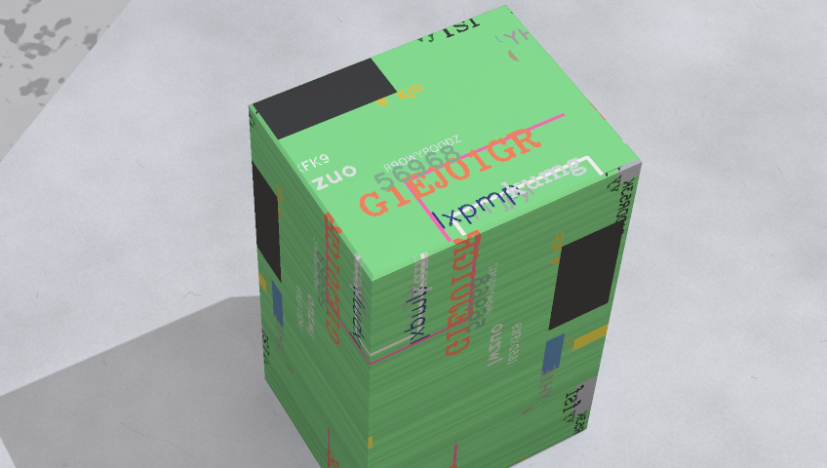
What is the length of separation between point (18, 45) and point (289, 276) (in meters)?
0.199

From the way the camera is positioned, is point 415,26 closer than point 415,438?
No

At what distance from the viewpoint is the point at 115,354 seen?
20.26 inches

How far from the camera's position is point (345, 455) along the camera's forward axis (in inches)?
18.21

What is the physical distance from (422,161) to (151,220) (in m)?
0.165

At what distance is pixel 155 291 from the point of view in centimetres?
53.0

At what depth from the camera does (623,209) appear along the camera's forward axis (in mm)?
422

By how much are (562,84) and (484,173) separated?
0.036 meters

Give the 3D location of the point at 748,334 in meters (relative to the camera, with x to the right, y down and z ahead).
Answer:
(0.103, 0.031, 0.527)

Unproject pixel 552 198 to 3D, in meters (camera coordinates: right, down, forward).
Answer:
(0.032, -0.008, 0.401)

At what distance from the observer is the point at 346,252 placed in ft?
1.290

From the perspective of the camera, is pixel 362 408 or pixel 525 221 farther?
pixel 362 408

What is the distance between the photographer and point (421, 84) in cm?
42.3

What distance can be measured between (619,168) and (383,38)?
21.0cm

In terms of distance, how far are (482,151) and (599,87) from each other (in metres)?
0.190

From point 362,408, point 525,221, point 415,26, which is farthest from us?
point 415,26

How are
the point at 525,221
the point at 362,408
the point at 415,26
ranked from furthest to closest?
1. the point at 415,26
2. the point at 362,408
3. the point at 525,221

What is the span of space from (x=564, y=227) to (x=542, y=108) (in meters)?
0.030

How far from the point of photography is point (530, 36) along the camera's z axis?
0.434 metres

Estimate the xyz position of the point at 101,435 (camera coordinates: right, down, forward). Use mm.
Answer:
(-90, 58, 497)

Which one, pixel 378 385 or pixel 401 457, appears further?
pixel 401 457

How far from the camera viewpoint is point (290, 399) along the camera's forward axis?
49.3cm

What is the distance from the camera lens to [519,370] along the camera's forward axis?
454mm
